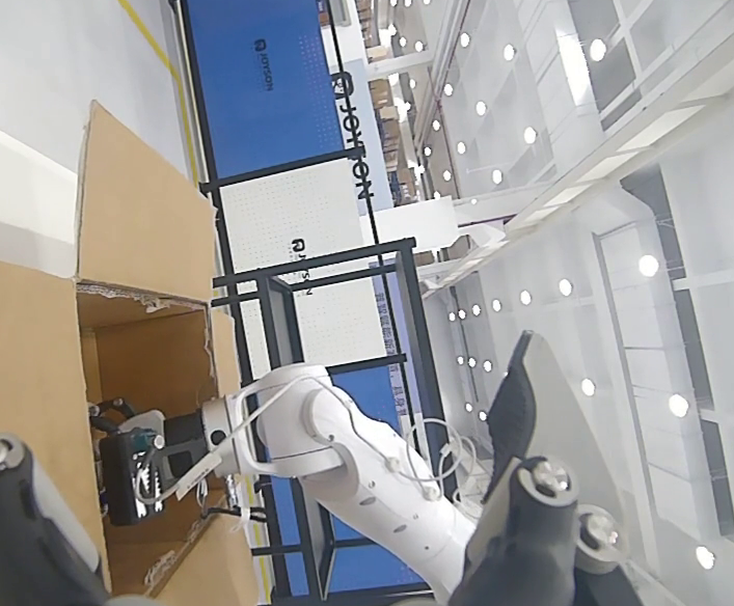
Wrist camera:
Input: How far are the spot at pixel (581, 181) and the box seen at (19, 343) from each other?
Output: 5.29 m
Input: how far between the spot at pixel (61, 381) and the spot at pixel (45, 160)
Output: 0.41 m
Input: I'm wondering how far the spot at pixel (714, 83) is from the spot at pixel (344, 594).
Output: 4.47 m
